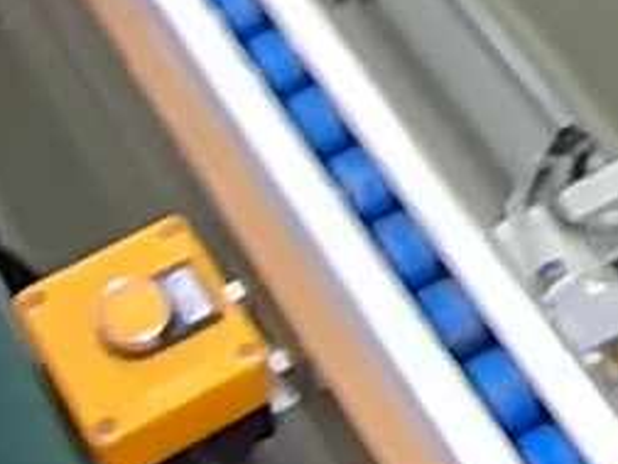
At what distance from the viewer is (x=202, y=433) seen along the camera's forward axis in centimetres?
60.7

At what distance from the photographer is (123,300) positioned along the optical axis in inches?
23.59

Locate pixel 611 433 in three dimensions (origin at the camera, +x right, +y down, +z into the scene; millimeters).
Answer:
(117, 78, 607)

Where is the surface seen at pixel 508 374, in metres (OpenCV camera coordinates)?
(0.078, 0.056, 0.615)

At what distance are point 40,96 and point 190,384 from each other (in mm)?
1158

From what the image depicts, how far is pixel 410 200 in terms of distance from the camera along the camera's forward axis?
66.2 cm

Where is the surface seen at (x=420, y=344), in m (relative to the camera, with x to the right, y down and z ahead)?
(0.044, 0.045, 0.626)

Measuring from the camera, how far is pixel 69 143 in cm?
173.6

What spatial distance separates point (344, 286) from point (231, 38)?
13.7 centimetres

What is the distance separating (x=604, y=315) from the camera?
702mm

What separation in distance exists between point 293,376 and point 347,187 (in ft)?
0.271

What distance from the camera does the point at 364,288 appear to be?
63.9 centimetres

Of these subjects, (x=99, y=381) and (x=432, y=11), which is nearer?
(x=99, y=381)

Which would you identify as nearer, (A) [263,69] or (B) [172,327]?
(B) [172,327]

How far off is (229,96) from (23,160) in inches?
43.75

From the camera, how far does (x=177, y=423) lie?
1.965ft

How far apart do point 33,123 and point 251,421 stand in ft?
3.758

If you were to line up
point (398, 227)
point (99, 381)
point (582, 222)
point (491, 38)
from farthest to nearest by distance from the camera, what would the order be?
point (491, 38), point (582, 222), point (398, 227), point (99, 381)

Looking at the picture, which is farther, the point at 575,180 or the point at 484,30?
the point at 484,30

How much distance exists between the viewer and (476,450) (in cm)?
60.6

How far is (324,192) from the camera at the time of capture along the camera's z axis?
66.0 centimetres

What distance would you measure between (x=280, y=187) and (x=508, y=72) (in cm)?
67.7

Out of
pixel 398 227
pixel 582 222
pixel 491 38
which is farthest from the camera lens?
pixel 491 38
